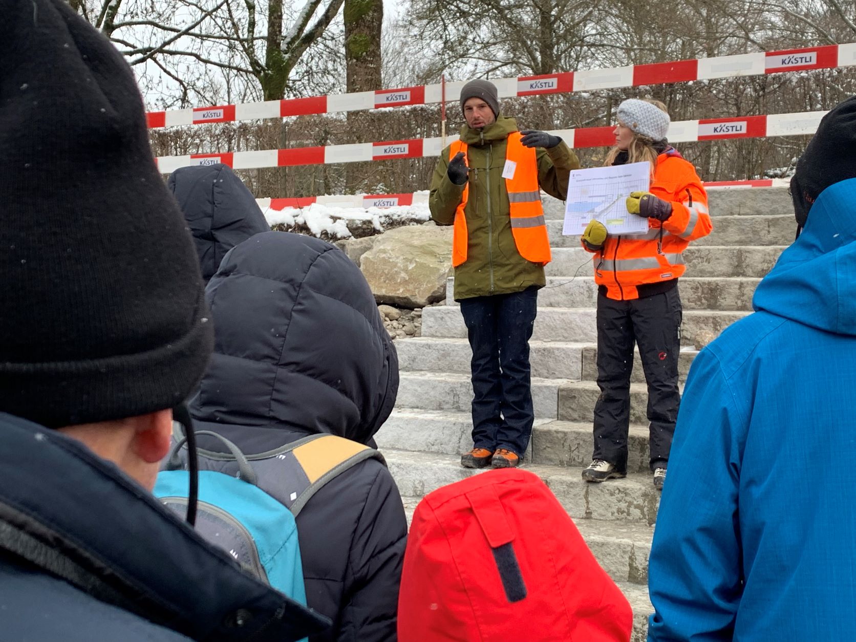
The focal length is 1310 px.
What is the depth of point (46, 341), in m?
1.81
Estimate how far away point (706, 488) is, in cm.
244.5
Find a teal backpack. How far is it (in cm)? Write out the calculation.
Position in the image: (257, 506)
Edges: (161, 500), (382, 462)
Apparent size = sqrt((382 - 161)^2 + (500 - 462)^2) = 224 px
Physical size: about 39.5 cm
Depth = focal length * physical size / apparent size = 1310 * 39.5 / 224 = 231.0 cm
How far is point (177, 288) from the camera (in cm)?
189.2
